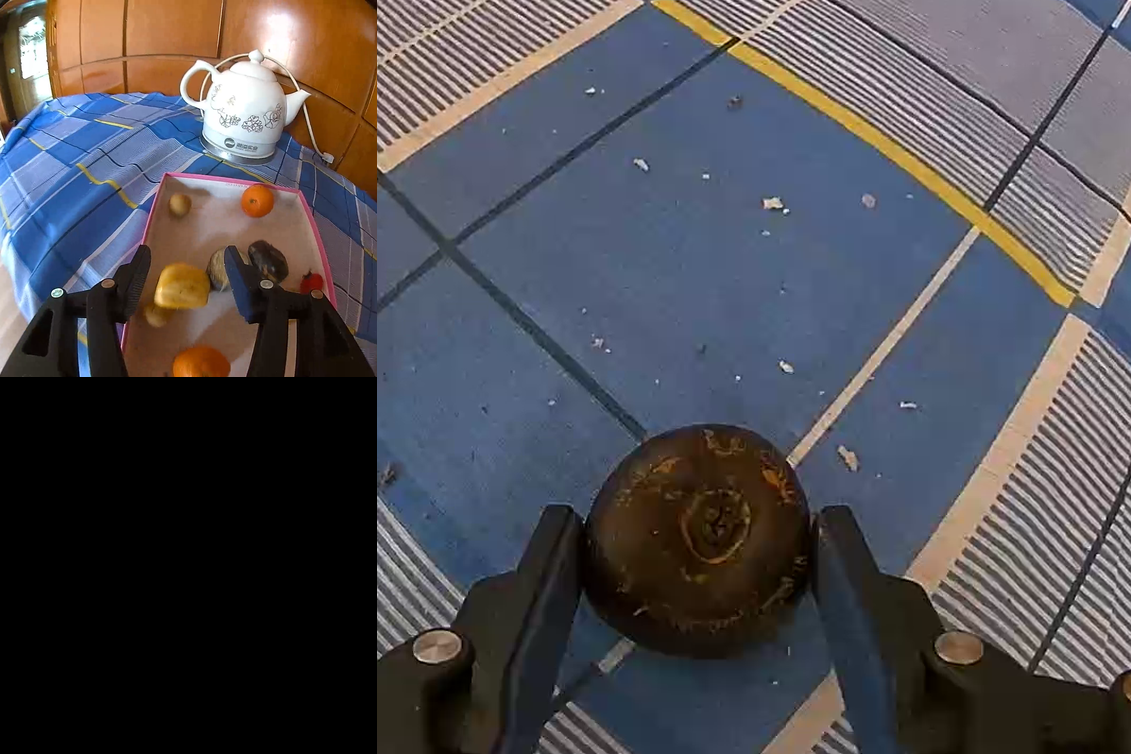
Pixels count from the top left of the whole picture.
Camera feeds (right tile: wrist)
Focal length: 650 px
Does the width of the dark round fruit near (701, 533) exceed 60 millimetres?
no

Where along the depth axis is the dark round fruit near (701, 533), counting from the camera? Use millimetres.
108 millimetres

